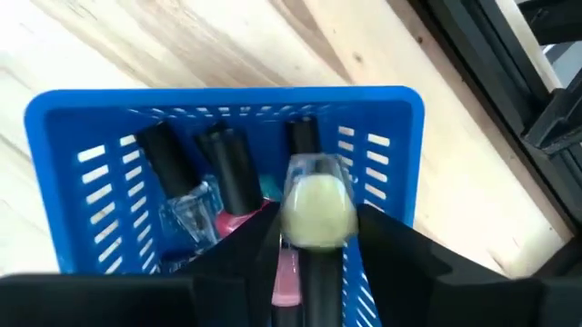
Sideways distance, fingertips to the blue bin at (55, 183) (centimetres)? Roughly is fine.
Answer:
left by 7
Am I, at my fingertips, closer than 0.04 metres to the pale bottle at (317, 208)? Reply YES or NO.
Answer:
YES
